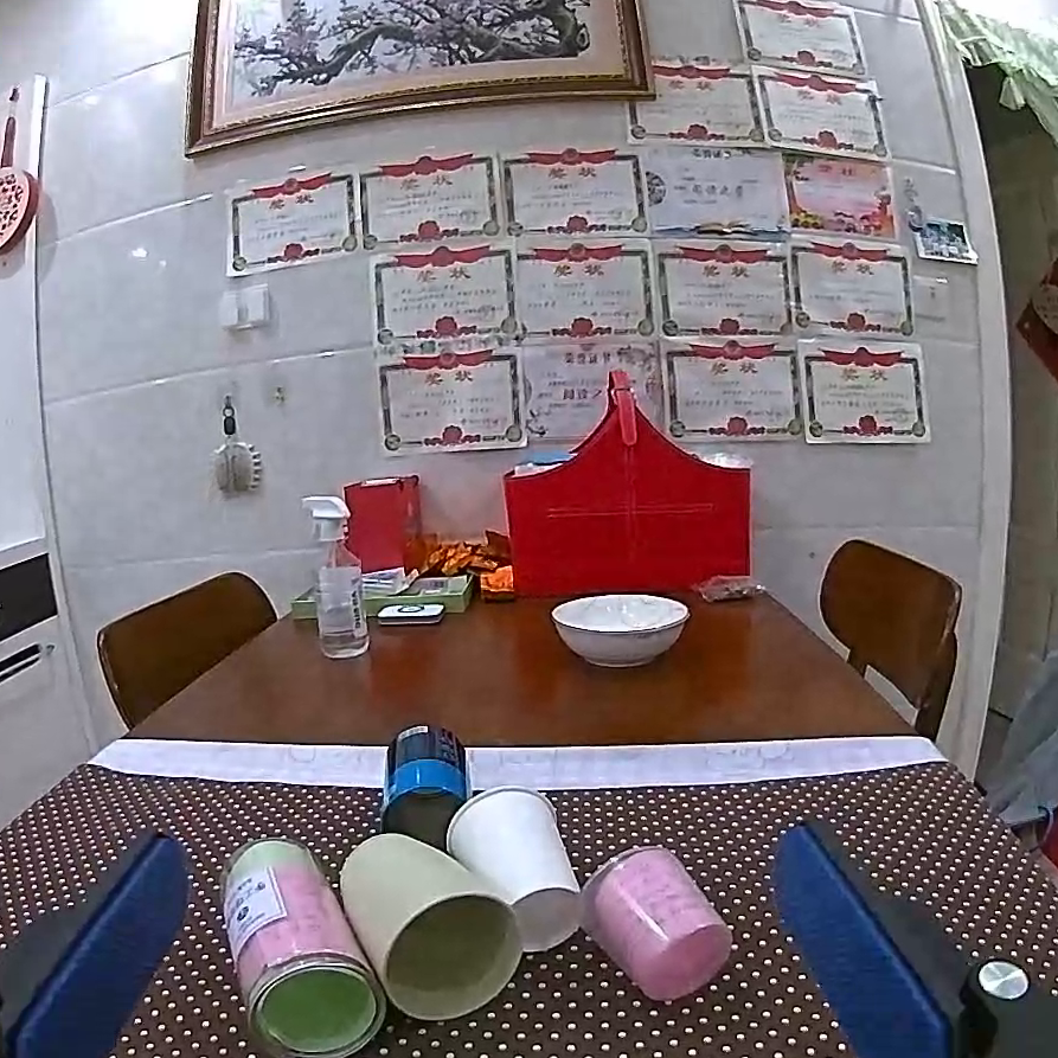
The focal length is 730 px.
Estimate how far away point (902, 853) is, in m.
0.44
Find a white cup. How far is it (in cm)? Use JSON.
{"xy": [506, 832], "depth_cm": 42.9}
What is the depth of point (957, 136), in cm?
105.8
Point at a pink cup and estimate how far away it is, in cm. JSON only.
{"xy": [651, 917], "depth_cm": 34.8}
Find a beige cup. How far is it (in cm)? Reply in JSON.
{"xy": [440, 938], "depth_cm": 38.8}
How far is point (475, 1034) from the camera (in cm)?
34.1
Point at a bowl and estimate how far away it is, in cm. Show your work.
Pixel: (643, 634)
Edge pixels: (558, 630), (681, 630)
Size in the image = 681 − 558 = 123 px
Actual size ≈ 14.8 cm
Distance = focal length × actual size ÷ size in the image = 730 × 14.8 ÷ 123 = 87.8 cm
